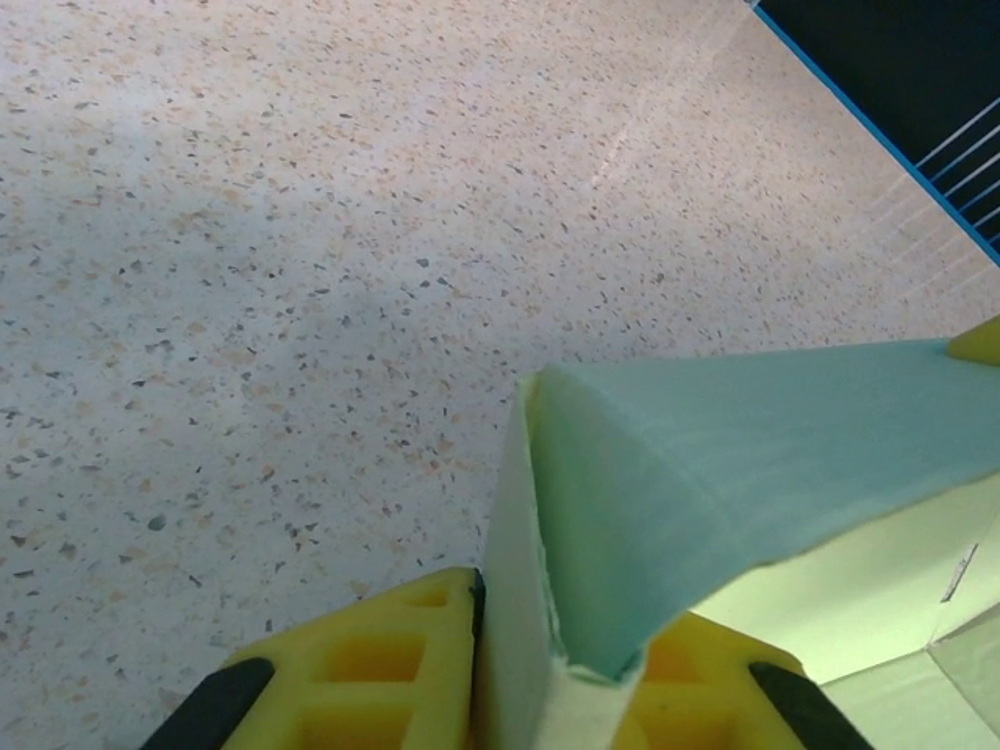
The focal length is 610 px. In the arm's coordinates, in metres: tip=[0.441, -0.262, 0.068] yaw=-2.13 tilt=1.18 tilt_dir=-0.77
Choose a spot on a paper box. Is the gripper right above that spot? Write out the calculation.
Paper box: pixel (803, 499)
Spot straight below the gripper: (508, 597)
Error right in the image ≈ 0.013 m
Error up in the image ≈ 0.000 m
Image right, in the arm's axes = (cos(yaw), sin(yaw)) = (cos(-2.13), sin(-2.13)) = (-0.531, -0.848)
Image up, in the arm's axes = (-sin(yaw), cos(yaw)) = (0.848, -0.531)
Move = error right × image right + error up × image up = 0.013 × (-0.531, -0.848) + 0.000 × (0.848, -0.531) = (-0.007, -0.011) m
Goal = tip + move = (0.441, -0.262) + (-0.007, -0.011) = (0.434, -0.273) m
Length of the move = √((-0.007)² + (-0.011)²) = 0.013 m
Lined up (within 0.02 m)? 0.013 < 0.02, so yes
